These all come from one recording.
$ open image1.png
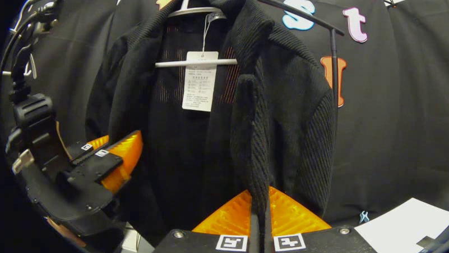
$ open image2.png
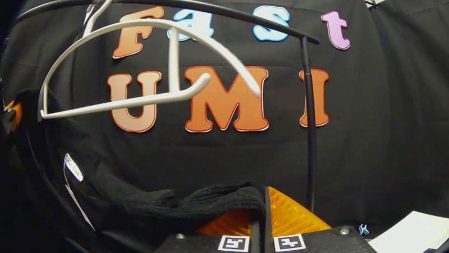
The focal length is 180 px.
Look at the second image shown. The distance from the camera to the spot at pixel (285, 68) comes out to 76.2 centimeters.
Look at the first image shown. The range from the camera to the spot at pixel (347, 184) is 88.5 centimeters.
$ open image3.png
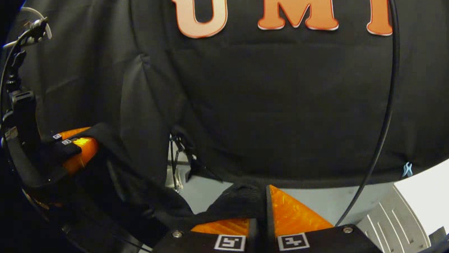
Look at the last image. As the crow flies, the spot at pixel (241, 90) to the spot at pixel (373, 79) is 66.1 centimeters.
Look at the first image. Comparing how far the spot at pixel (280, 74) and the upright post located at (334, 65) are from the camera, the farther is the upright post located at (334, 65).
